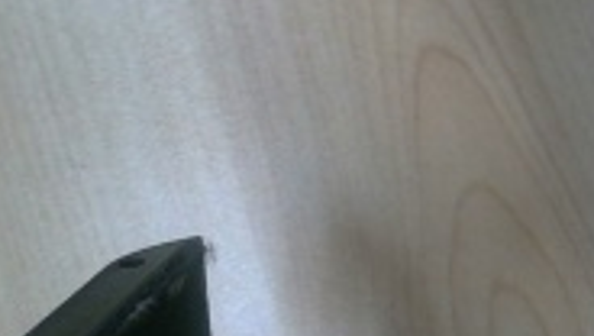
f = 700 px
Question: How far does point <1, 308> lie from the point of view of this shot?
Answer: It's roughly 6.2 in from the lens.

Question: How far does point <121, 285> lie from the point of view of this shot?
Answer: It's roughly 3.4 in from the lens.

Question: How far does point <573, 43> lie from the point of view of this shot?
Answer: It's roughly 5.5 in from the lens.

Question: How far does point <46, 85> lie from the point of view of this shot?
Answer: It's roughly 6.2 in from the lens.

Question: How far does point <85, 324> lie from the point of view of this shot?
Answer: It's roughly 3.0 in from the lens.

